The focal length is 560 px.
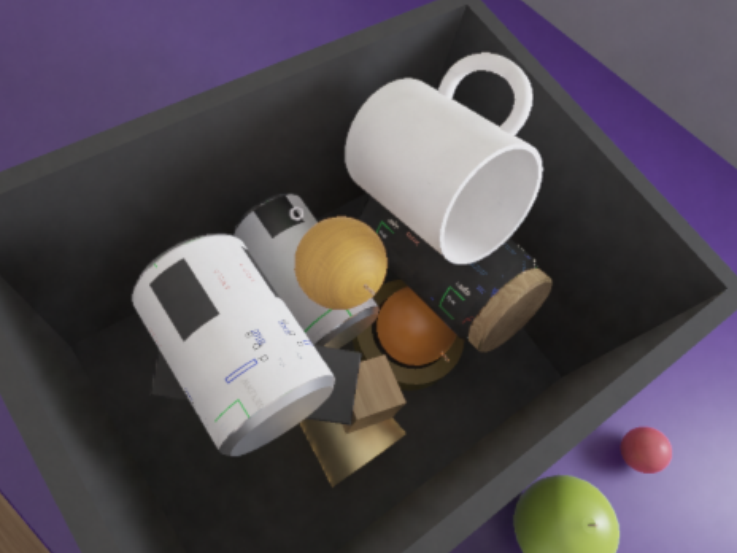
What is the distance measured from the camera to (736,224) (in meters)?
0.687

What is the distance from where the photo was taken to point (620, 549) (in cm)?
49.6

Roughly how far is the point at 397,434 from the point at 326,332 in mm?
104

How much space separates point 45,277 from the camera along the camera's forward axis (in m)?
0.385

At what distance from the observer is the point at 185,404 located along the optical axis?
48.1 centimetres

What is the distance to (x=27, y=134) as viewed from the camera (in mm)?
571

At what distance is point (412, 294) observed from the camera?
19.22 inches

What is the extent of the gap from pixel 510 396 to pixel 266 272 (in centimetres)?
26.9

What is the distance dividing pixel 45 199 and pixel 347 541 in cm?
34.2

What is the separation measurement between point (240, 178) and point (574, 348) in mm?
334

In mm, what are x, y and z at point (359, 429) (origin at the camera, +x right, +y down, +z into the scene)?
(-7, 119, 427)

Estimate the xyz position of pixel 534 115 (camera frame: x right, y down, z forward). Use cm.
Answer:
(12.5, -12.0, 43.0)

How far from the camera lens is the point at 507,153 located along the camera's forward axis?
387 millimetres

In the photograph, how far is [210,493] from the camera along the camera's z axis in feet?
1.487
